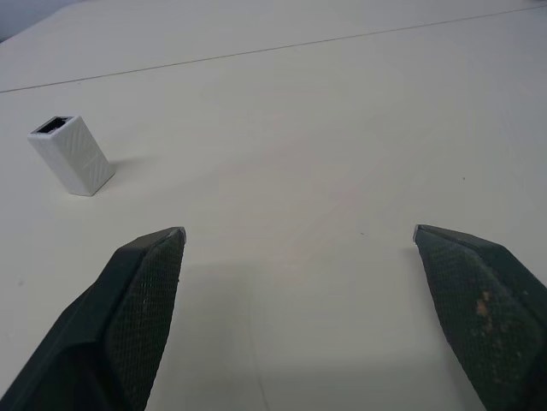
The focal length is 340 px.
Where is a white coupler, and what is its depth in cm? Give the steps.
Position in the image: (72, 154)
Edge pixels: (52, 171), (94, 138)
Size in the image = sqrt((94 - 52)**2 + (171 - 138)**2) = 53 px
Actual size ~ 2.5 cm
Depth = focal length * actual size / size in the image = 340 * 2.5 / 53 = 16.0 cm
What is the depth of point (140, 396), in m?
0.067
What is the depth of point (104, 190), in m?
0.172
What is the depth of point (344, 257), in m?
0.120
